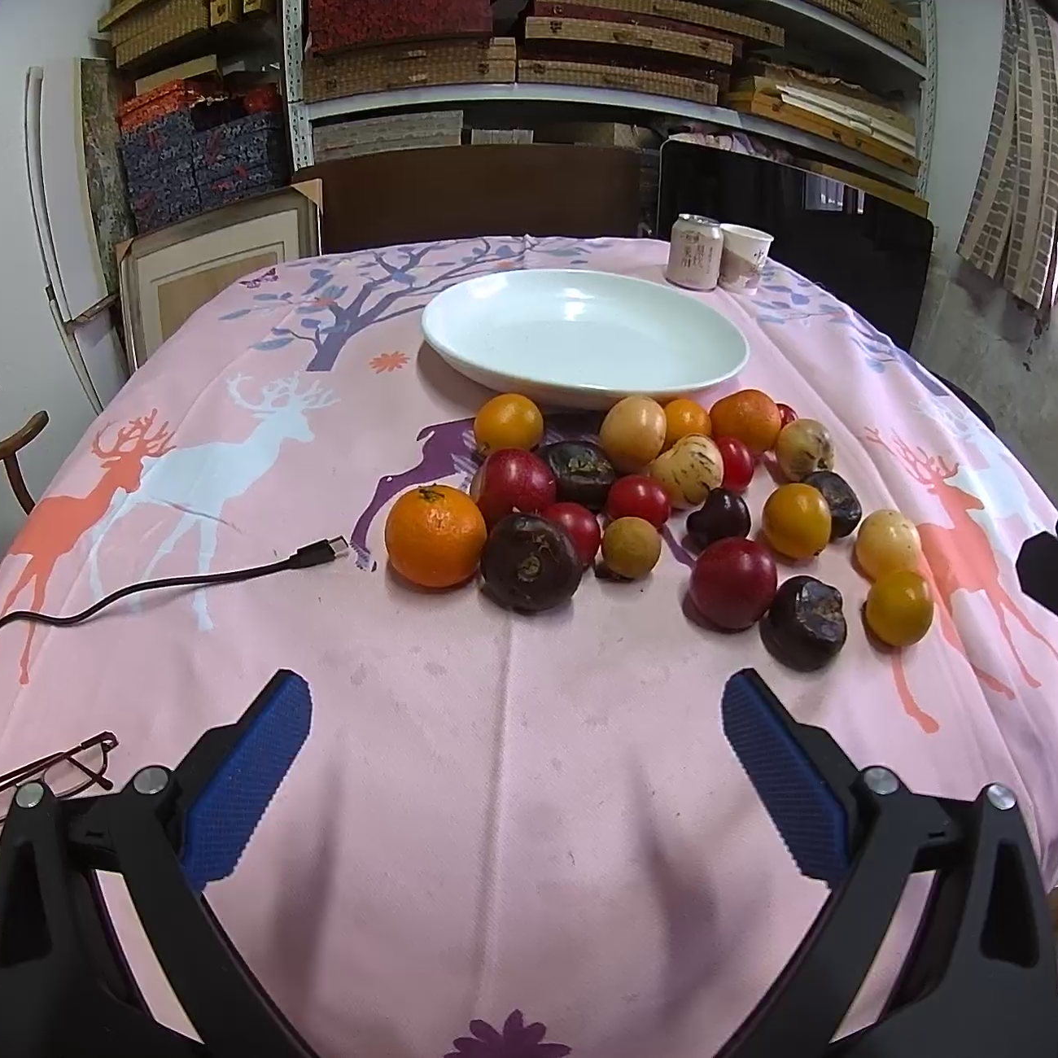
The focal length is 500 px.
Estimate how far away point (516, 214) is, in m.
1.089
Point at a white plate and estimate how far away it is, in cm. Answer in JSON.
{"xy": [556, 336], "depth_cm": 39.4}
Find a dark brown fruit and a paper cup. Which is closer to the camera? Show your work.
Dark brown fruit: at (533, 567), depth: about 19.7 cm
Paper cup: at (746, 247), depth: about 49.2 cm
Depths: 19.7 < 49.2
Closer to the camera: dark brown fruit
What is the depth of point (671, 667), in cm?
19.3
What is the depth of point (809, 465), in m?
0.257
